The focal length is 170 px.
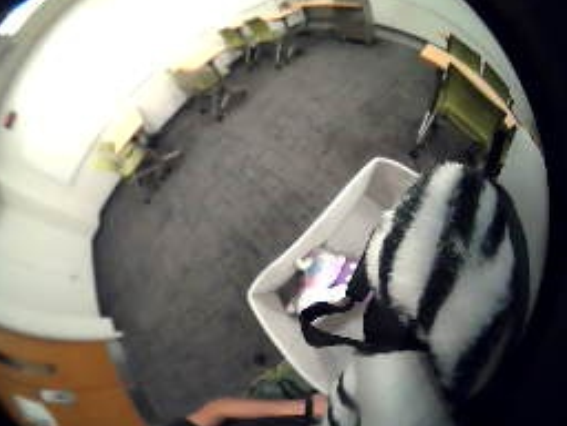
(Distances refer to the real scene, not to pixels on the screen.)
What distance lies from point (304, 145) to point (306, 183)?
354mm

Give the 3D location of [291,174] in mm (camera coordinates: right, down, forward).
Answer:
(69, -303, 1378)

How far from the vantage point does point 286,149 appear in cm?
145.4

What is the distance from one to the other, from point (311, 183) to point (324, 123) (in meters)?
0.603

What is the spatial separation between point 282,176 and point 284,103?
884 mm

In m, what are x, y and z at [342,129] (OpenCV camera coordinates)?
(0.537, -0.674, 1.402)

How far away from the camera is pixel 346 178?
127.1 cm

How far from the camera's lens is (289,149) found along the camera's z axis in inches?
57.09

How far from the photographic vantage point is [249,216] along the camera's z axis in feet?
4.415

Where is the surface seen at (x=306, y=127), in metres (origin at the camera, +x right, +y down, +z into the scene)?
(0.246, -0.746, 1.480)

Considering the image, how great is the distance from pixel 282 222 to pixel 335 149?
713 millimetres

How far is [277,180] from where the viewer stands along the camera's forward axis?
1.383m

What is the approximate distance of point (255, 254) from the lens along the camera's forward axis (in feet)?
4.096

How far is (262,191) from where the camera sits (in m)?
1.384

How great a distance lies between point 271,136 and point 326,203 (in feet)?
2.629

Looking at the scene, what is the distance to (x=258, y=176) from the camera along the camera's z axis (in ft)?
4.700

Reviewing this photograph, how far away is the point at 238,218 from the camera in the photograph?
1.356m
